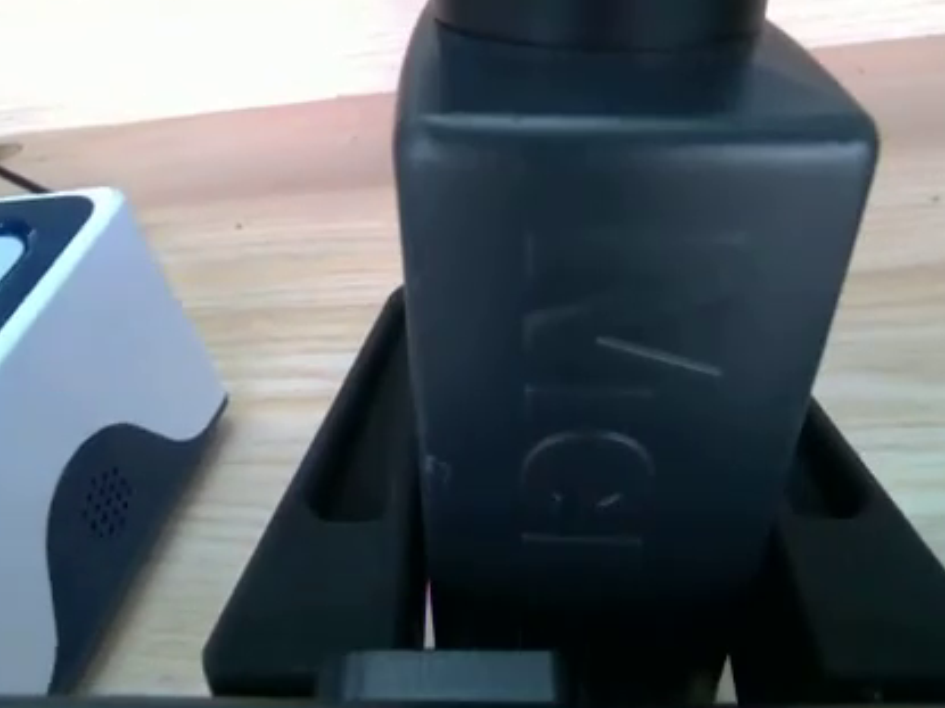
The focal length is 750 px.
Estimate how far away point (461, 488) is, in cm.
7.3
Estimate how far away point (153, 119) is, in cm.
45.6
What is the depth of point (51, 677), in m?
0.126
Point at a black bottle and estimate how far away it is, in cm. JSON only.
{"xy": [634, 144], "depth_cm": 5.4}
